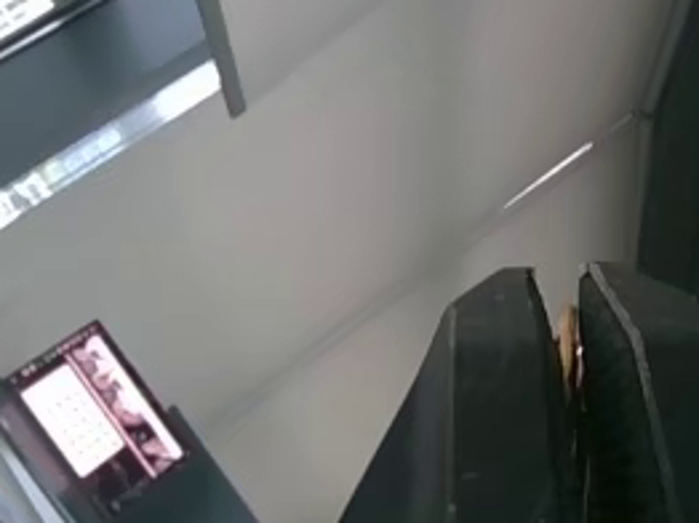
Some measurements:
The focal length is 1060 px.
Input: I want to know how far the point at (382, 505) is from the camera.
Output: Estimated at 7.1 centimeters.
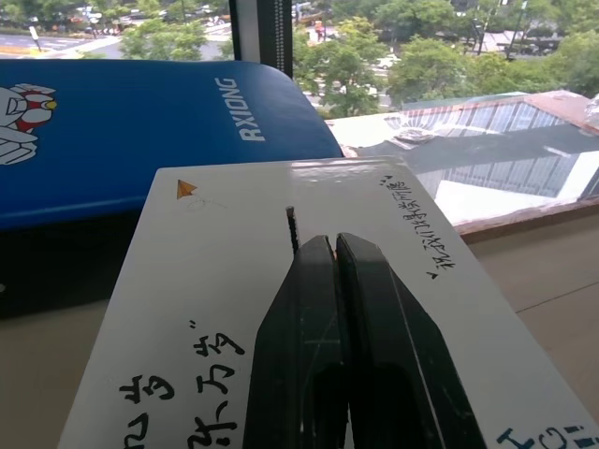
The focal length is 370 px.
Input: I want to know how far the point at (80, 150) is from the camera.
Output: Estimated at 21.0 centimeters.
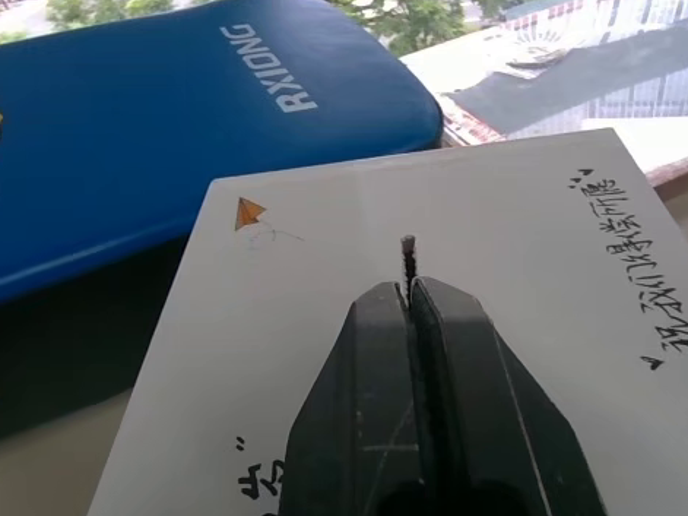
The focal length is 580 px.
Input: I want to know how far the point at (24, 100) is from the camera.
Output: Estimated at 25.4 centimeters.
